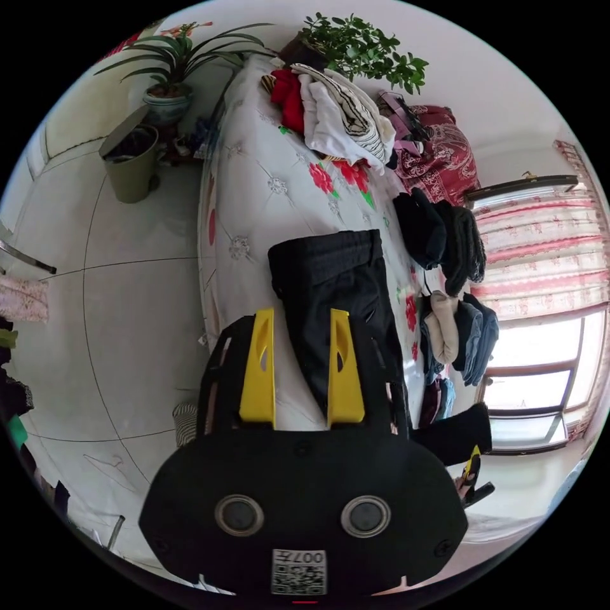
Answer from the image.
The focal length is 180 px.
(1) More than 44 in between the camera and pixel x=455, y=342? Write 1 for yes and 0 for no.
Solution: 0
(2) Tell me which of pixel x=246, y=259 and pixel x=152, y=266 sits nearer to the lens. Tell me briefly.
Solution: The closer one is pixel x=246, y=259.
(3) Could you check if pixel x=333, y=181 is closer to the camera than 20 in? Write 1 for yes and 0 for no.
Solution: 1
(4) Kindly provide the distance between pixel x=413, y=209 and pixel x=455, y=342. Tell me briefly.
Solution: Best guess: 19.0 in.
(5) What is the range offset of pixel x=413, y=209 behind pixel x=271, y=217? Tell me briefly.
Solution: By about 11.5 in.
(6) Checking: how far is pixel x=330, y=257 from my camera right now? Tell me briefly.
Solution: Close to 6.9 in.
